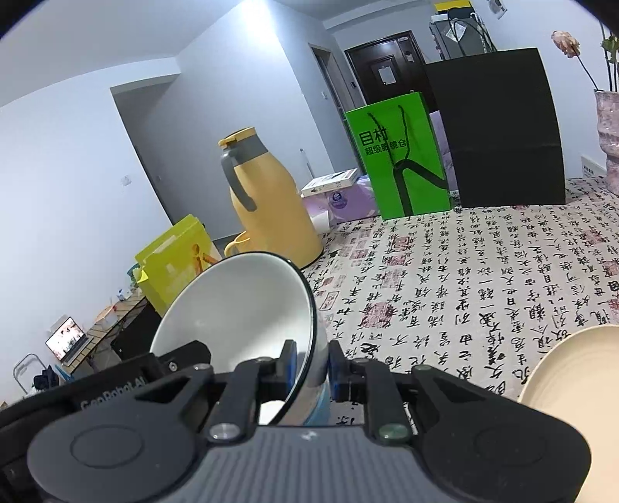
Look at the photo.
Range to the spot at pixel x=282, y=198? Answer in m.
0.57
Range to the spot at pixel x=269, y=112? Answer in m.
2.70
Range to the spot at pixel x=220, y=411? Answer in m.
0.06
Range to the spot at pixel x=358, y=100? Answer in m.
3.93
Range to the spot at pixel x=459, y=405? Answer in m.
0.06
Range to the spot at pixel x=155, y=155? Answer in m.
3.46
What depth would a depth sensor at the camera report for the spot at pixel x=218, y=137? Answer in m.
3.04
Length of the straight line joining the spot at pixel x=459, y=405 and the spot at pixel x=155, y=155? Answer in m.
4.47
